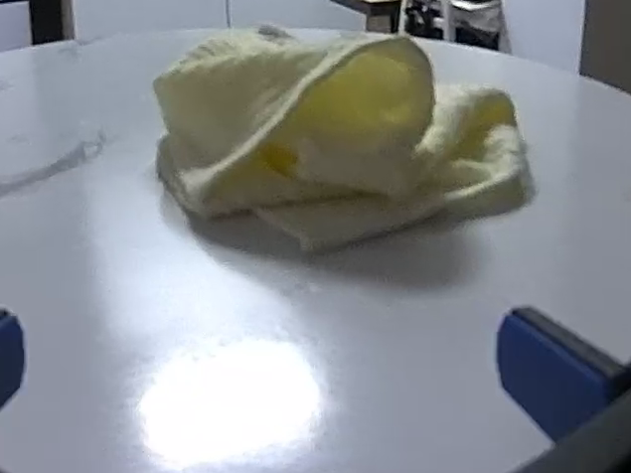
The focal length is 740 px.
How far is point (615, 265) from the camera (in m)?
0.245
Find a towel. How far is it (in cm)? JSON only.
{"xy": [341, 143], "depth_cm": 28.8}
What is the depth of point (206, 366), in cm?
20.3
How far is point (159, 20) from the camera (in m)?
2.244
